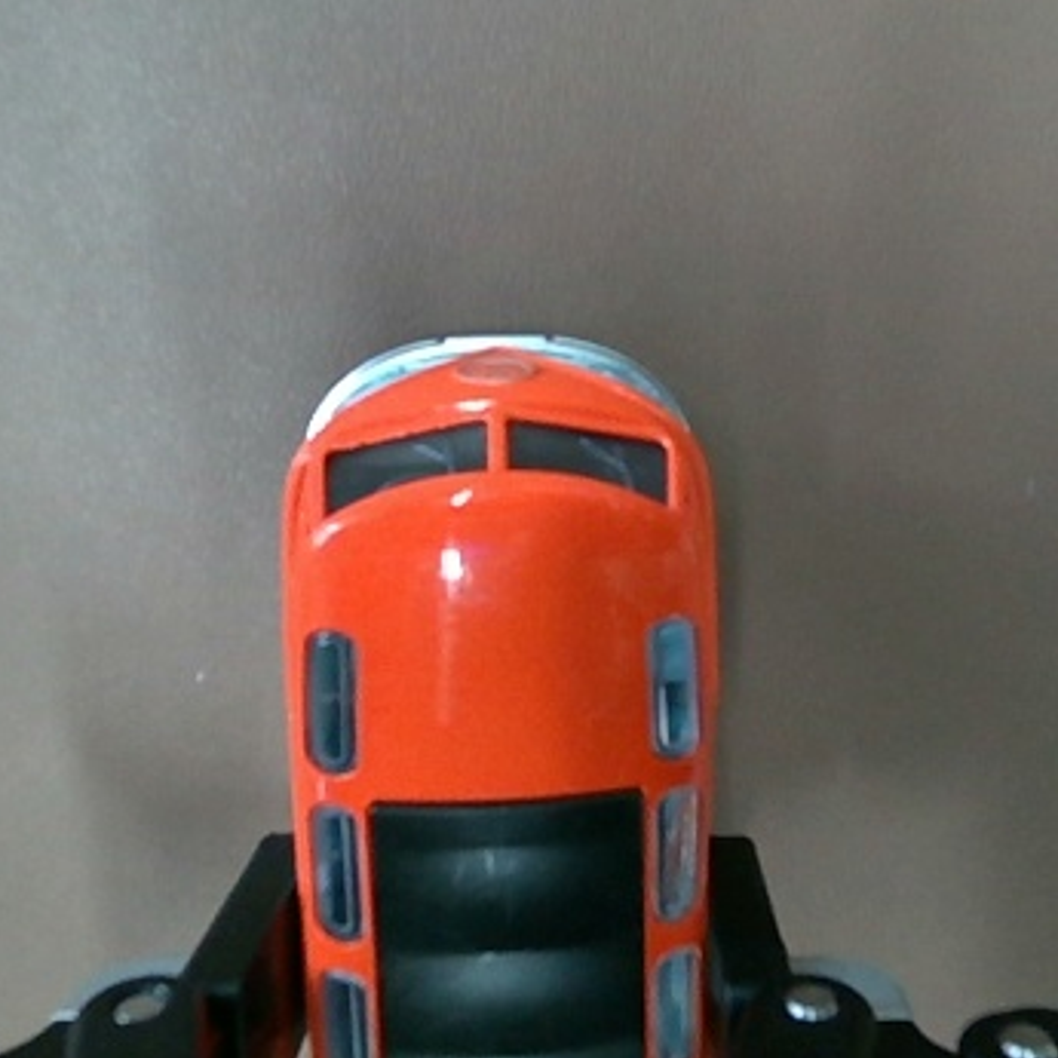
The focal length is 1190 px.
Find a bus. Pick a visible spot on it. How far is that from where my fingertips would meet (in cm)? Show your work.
Where the fingertips would meet: at (505, 895), depth ≈ 16.4 cm
Bus: at (498, 501), depth ≈ 11.3 cm
Ahead = object depth − fingertip depth = 11.3 − 16.4 = -5.1 cm
Right of the fingertips ≈ 0.3 cm
Down from the fingertips ≈ -5.7 cm
Straight-line distance = √(ahead² + right² + down²) = √((-5.1)² + 0.3² + (-5.7)²) = 7.7 cm
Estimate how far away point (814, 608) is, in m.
0.170
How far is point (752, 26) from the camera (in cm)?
15.9
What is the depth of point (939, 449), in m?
0.169
